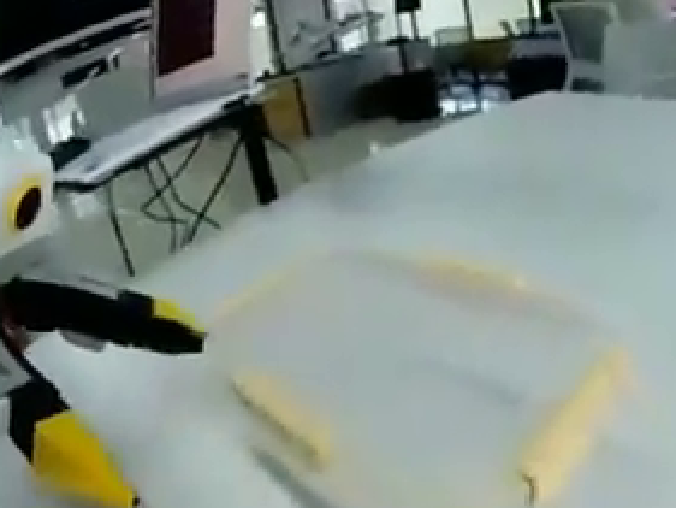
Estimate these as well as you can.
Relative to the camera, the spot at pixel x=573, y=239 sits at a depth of thirty-nine centimetres.
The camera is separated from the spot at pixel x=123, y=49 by five hundred thirty centimetres.
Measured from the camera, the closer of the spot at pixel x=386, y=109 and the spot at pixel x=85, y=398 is the spot at pixel x=85, y=398.
